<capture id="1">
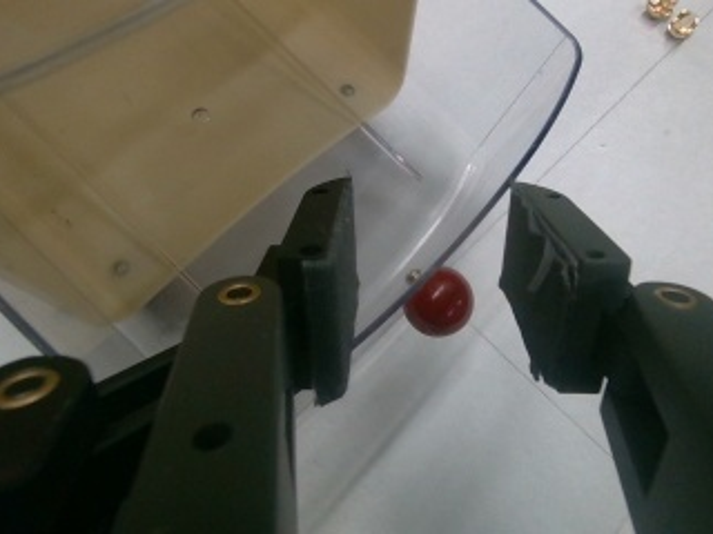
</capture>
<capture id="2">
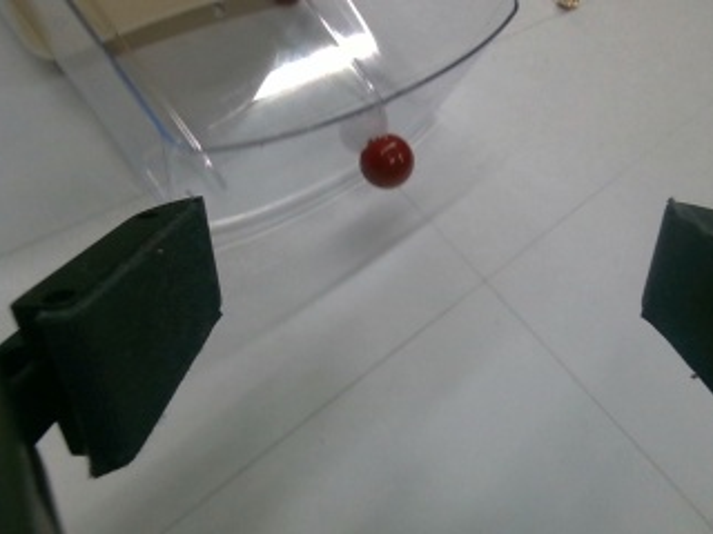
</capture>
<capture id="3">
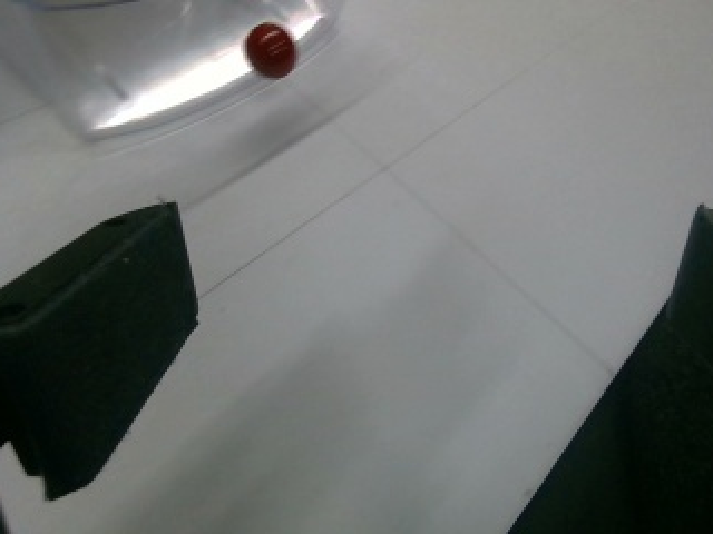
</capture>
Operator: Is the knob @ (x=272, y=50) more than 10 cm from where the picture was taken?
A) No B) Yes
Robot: B) Yes
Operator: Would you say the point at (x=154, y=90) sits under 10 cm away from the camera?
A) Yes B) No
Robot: B) No
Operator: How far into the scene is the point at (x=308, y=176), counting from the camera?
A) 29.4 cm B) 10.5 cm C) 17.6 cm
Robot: C) 17.6 cm
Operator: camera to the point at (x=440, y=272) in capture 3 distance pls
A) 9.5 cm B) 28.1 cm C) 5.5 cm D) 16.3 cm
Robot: D) 16.3 cm
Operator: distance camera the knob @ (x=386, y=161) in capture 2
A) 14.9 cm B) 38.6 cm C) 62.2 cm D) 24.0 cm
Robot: A) 14.9 cm
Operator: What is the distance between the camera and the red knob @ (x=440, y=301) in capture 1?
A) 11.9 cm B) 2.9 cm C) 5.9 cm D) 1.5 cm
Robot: A) 11.9 cm
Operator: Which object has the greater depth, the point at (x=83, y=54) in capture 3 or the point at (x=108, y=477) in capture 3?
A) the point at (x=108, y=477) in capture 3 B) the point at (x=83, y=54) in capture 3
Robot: B) the point at (x=83, y=54) in capture 3
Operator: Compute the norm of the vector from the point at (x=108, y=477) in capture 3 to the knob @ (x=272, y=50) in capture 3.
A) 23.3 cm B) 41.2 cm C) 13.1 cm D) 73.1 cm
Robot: C) 13.1 cm
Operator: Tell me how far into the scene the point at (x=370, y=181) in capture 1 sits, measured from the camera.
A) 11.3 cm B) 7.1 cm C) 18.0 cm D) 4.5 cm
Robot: C) 18.0 cm
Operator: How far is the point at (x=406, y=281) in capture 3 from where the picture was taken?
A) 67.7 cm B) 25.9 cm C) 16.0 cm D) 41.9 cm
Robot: C) 16.0 cm
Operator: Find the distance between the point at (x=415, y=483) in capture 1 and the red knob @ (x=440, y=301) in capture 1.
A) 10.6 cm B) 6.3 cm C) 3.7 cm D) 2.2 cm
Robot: B) 6.3 cm
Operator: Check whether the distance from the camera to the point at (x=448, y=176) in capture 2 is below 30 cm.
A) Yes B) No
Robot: A) Yes
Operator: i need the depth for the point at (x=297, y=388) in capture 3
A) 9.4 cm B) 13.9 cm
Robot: B) 13.9 cm
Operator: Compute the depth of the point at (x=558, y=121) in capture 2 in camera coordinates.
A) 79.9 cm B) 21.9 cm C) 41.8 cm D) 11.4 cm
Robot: B) 21.9 cm
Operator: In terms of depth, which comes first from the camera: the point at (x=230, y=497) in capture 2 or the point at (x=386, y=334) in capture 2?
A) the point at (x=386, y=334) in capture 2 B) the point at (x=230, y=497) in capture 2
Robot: B) the point at (x=230, y=497) in capture 2
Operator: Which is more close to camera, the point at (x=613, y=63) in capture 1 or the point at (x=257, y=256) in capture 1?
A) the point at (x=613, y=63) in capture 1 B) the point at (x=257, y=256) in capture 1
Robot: B) the point at (x=257, y=256) in capture 1
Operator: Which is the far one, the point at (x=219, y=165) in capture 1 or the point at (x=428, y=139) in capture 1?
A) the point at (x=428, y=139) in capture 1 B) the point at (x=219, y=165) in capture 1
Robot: A) the point at (x=428, y=139) in capture 1
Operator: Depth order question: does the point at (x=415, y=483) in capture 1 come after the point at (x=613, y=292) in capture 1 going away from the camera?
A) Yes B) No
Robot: A) Yes
